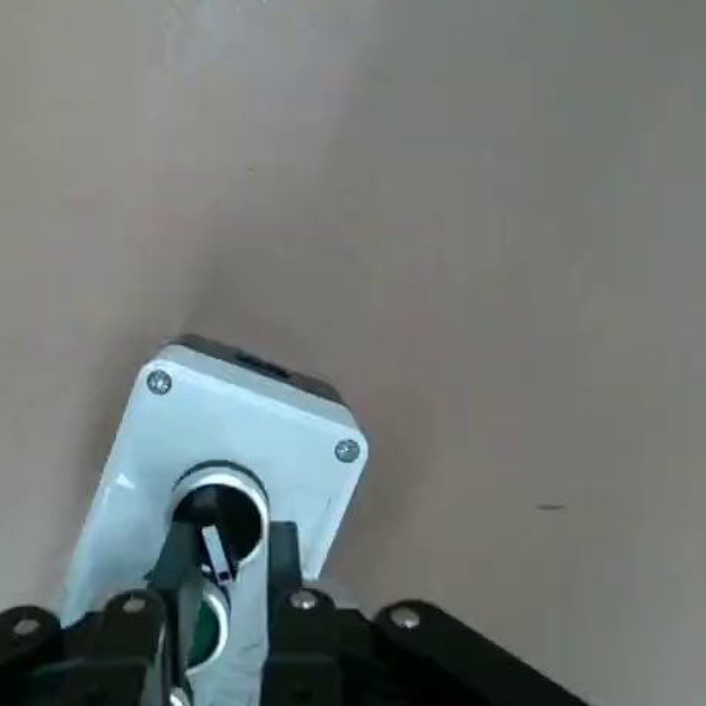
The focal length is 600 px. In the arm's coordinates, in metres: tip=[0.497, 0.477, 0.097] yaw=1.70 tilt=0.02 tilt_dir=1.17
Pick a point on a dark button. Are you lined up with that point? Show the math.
Dark button: at (219, 488)
Where the gripper would land: (241, 535)
Gap right in the image ≈ -0.005 m
Gap up in the image ≈ 0.013 m
Image right, in the arm's axes = (cos(yaw), sin(yaw)) = (cos(1.70), sin(1.70)) = (-0.129, 0.992)
Image up, in the arm's axes = (-sin(yaw), cos(yaw)) = (-0.992, -0.129)
Move = gap right × image right + gap up × image up = -0.005 × (-0.129, 0.992) + 0.013 × (-0.992, -0.129) = (-0.012, -0.007) m
New position = tip + move = (0.497, 0.477) + (-0.012, -0.007) = (0.485, 0.470) m
Distance to move = √((-0.012)² + (-0.007)²) = 0.014 m
Lined up (within 0.02 m)? 0.014 < 0.02, so yes
